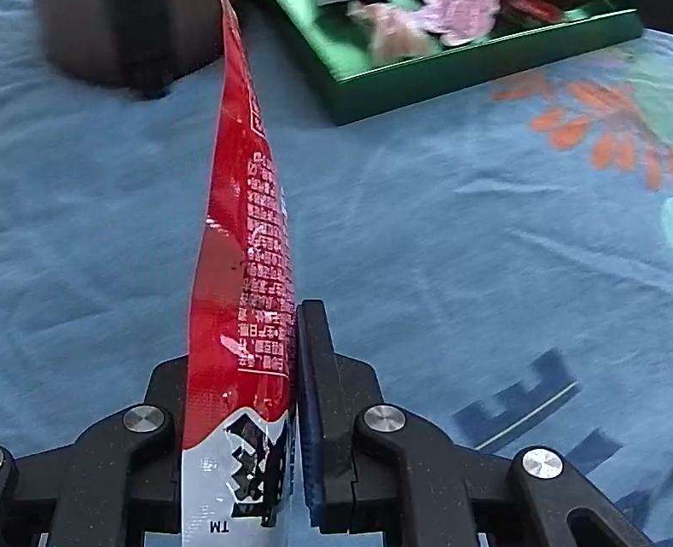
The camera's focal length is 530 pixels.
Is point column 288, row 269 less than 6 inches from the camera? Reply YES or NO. YES.
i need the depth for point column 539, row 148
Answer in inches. 10.7 inches.
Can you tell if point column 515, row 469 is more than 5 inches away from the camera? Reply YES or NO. NO.
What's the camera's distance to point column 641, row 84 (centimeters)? 31.0 centimeters.
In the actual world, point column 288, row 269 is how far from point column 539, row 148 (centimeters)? 22.5 centimeters.
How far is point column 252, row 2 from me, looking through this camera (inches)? 12.3 inches.
